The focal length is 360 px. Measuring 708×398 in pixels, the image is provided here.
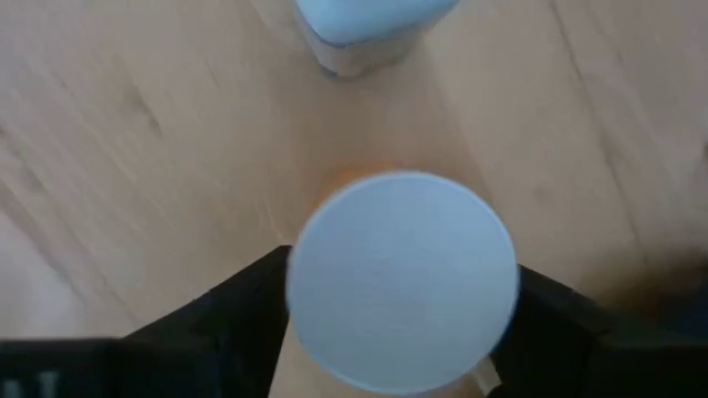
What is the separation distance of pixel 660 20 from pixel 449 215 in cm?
11.7

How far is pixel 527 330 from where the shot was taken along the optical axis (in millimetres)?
79

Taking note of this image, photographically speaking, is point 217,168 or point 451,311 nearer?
point 451,311

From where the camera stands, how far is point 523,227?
0.439 feet

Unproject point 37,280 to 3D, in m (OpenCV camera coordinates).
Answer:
(-0.120, 0.032, 0.135)

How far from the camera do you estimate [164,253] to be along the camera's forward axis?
13.3cm

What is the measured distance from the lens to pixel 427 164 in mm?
128

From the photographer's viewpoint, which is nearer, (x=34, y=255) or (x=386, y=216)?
(x=386, y=216)

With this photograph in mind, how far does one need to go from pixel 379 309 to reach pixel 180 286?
9.7 cm

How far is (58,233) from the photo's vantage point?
131 mm

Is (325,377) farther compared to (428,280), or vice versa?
(325,377)

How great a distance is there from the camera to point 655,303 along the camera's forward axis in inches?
5.55

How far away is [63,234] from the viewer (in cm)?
13.1

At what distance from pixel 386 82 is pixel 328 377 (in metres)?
0.12

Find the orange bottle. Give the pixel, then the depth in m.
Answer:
(404, 281), 0.072 m

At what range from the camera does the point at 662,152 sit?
12.9 cm

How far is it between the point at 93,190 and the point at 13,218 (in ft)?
0.10

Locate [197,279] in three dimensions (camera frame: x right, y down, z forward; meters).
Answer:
(-0.059, 0.032, 0.136)
